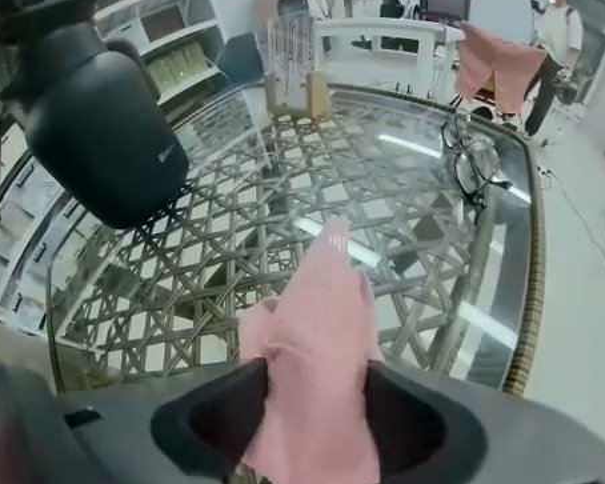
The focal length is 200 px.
In camera coordinates, point (392, 127) has a depth of 257 millimeters.
The photo places point (452, 108) at a depth of 242 millimeters.
Point (212, 95) and point (392, 127) are 2471 millimeters apart.
The distance separating point (433, 174) and point (452, 108) is roughly 172 millimeters.
Relative to point (433, 174), point (212, 95) is further back by 1715 millimeters.
